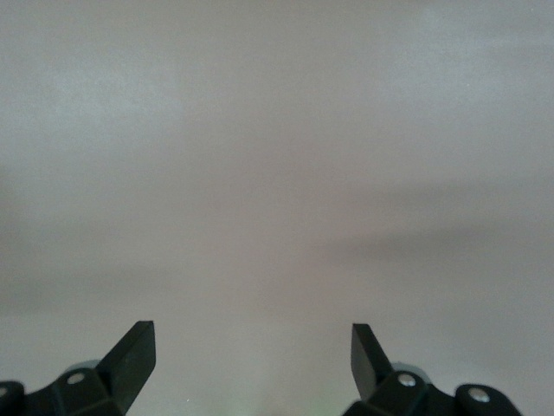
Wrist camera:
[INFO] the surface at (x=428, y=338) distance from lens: 59.3 cm
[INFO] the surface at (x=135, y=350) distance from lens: 12.9 cm
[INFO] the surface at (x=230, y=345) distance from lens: 58.9 cm
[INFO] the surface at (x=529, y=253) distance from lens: 55.8 cm
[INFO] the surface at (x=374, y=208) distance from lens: 53.5 cm
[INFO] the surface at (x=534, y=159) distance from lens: 52.1 cm
